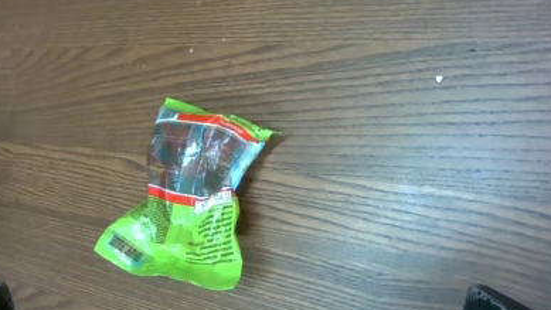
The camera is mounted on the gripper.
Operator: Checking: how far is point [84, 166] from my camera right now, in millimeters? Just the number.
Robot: 502
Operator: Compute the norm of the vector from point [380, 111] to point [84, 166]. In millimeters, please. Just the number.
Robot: 325
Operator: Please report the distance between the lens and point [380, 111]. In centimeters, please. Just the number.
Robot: 39.8
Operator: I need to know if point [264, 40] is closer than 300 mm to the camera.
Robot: no
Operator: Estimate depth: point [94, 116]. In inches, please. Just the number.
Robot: 20.0
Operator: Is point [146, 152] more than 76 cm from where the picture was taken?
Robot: no
